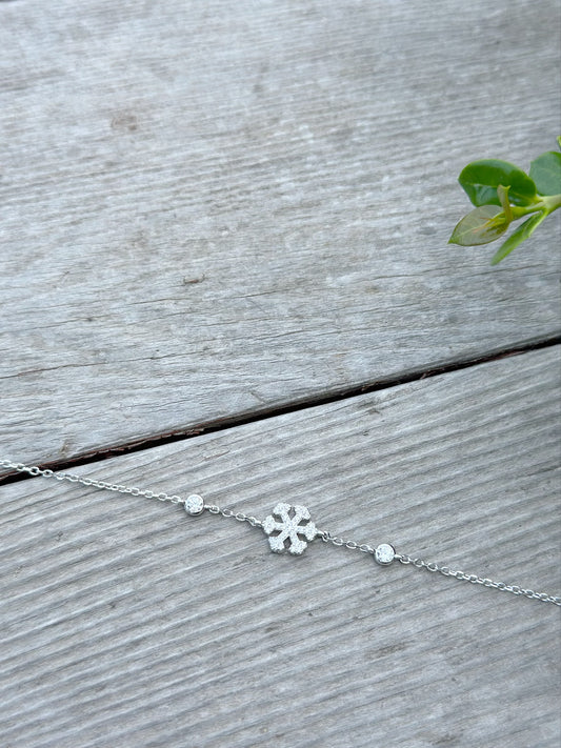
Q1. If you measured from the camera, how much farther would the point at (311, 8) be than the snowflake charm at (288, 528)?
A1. 45 millimeters

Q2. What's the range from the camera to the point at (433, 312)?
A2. 223 millimeters

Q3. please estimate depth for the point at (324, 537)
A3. 206 millimeters

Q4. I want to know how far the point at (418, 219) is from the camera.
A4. 229 millimeters

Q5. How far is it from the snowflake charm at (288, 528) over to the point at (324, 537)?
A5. 7 millimeters

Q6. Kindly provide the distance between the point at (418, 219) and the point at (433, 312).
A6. 21 millimeters

